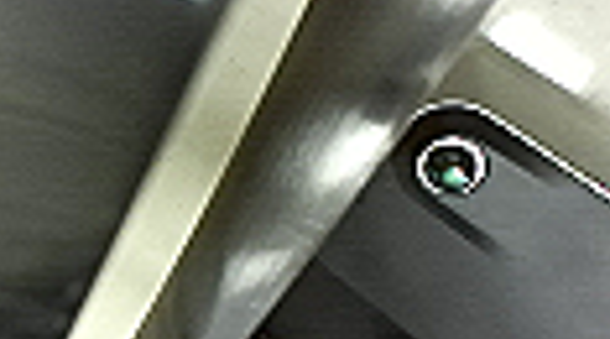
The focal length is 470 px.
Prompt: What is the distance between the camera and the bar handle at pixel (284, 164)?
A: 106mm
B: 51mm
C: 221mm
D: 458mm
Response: A

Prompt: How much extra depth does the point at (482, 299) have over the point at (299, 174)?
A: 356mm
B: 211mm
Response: A

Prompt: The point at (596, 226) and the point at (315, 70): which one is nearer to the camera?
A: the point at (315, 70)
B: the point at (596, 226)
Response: A

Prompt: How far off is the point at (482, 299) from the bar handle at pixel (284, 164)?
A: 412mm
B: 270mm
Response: A

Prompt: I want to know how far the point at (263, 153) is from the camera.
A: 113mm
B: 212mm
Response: A

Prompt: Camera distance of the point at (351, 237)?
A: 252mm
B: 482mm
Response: B

